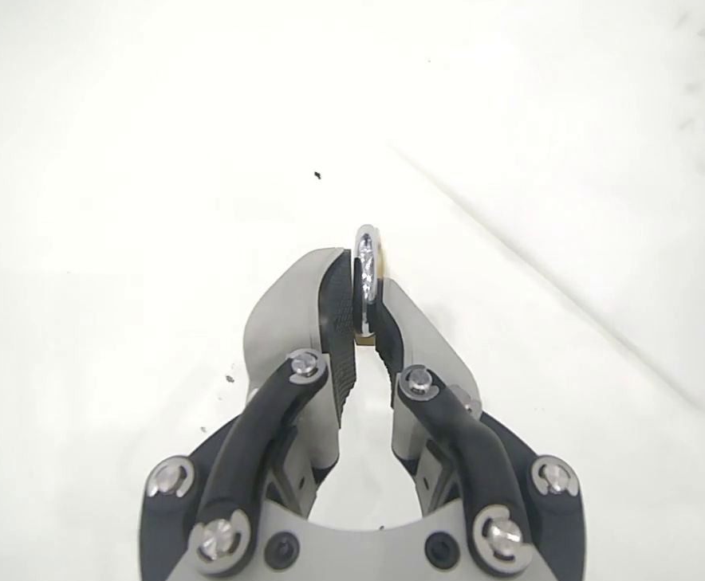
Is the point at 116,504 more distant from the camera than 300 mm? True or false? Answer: False.
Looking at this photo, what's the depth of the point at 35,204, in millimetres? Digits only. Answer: 184
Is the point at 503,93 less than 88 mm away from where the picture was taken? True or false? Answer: False.
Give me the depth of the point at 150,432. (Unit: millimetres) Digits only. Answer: 176
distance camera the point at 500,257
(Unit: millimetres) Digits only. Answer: 174
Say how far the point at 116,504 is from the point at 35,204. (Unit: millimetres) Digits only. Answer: 147
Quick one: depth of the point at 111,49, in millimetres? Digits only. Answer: 188
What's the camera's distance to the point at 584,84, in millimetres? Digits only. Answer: 177
